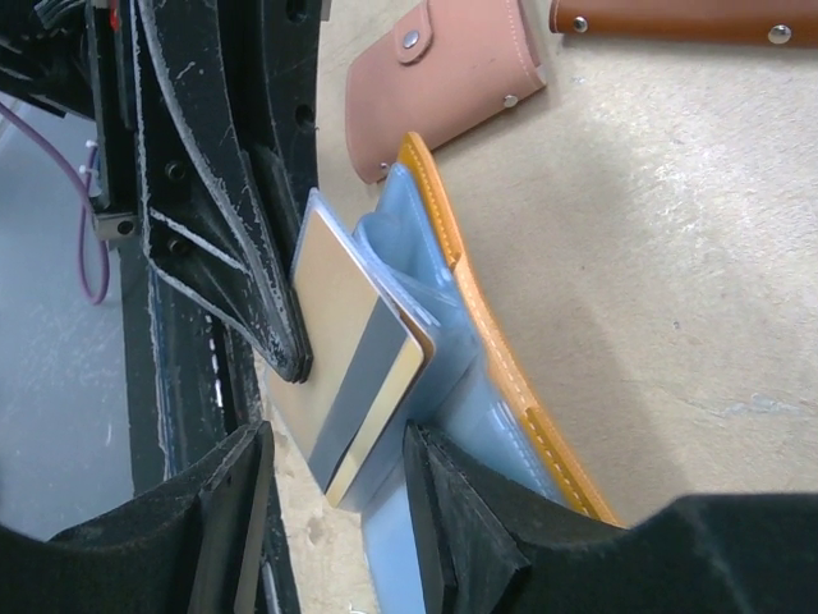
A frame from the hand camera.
Prompt: Sorting the pink wallet @ column 446, row 70 and the brown wallet @ column 767, row 24 by pixel x in ascending order, which comes first, the brown wallet @ column 767, row 24 or the pink wallet @ column 446, row 70? Answer in JSON.
Response: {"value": "the pink wallet"}

Prompt: Counting pixel columns from the left edge, does the brown wallet @ column 767, row 24 sit in a higher-numbered column than the pink wallet @ column 446, row 70? Answer in JSON.
Response: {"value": "yes"}

